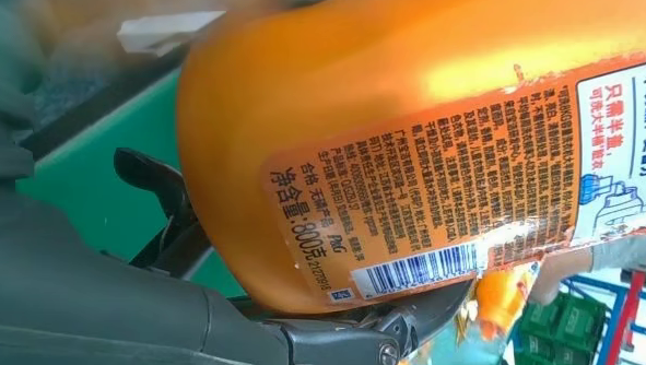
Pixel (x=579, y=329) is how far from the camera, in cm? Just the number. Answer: 252.9
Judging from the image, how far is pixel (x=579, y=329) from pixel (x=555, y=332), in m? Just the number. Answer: 0.131
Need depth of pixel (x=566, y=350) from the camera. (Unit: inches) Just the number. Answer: 98.7
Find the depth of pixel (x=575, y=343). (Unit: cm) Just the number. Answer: 248.7
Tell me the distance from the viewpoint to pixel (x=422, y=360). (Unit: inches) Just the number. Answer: 23.1
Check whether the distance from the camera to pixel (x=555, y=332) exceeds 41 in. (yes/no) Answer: yes
